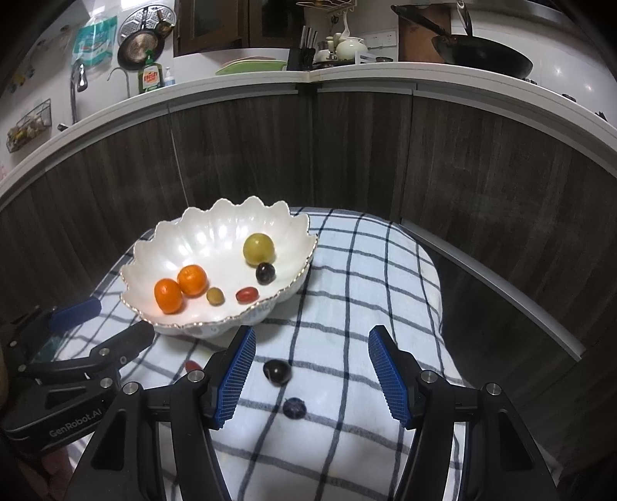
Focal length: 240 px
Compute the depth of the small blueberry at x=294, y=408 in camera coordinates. about 18.3 cm
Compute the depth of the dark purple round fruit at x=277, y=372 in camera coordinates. about 20.4 cm
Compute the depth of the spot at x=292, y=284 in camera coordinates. about 24.4 cm
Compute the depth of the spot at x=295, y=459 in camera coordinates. about 15.2 cm
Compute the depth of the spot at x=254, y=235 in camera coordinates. about 33.5 cm
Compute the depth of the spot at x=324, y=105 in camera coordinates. about 59.6 cm
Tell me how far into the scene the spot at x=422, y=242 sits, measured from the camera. about 52.8 cm
